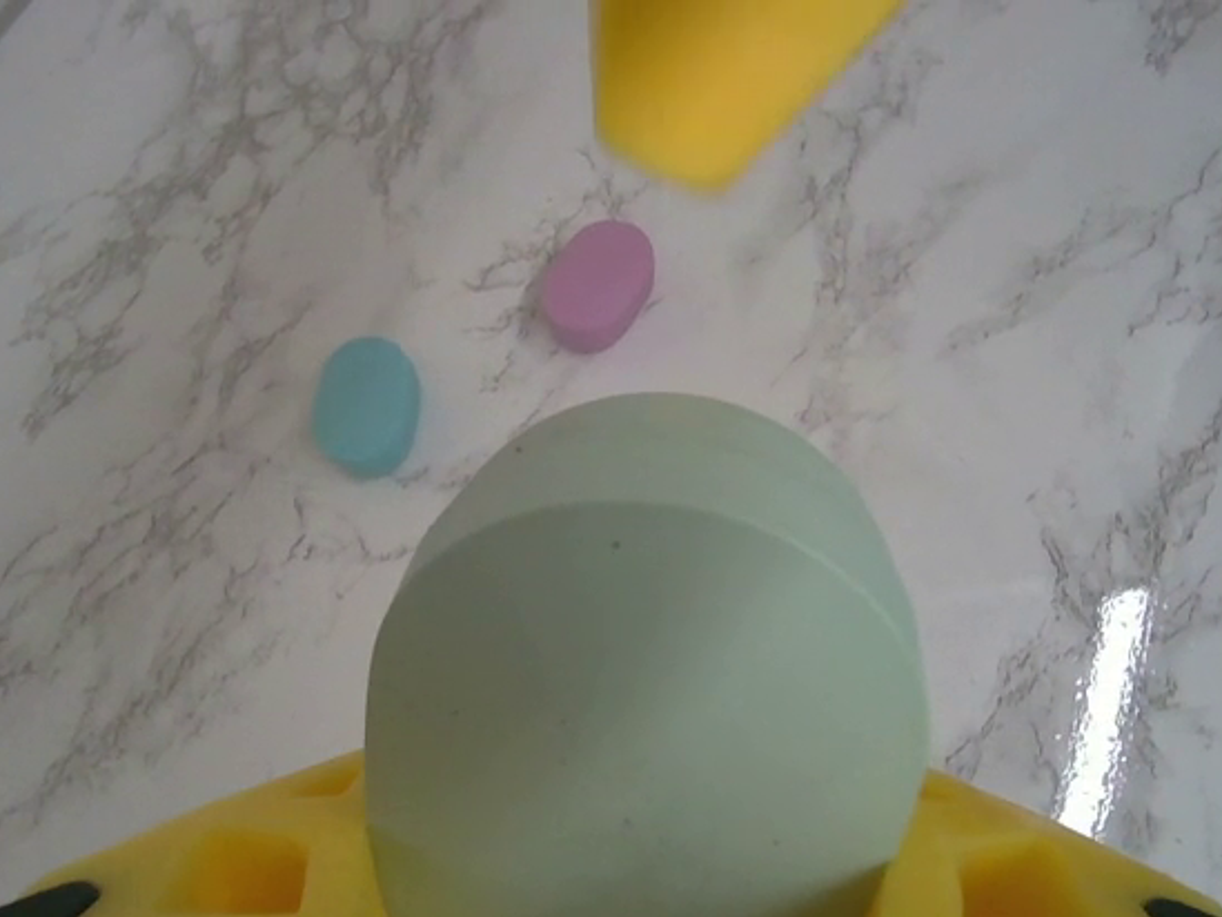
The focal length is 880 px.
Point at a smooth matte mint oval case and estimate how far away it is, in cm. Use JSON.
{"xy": [646, 695], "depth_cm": 5.5}
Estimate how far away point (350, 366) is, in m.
0.372
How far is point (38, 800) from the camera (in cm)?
34.3
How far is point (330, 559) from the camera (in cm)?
37.0
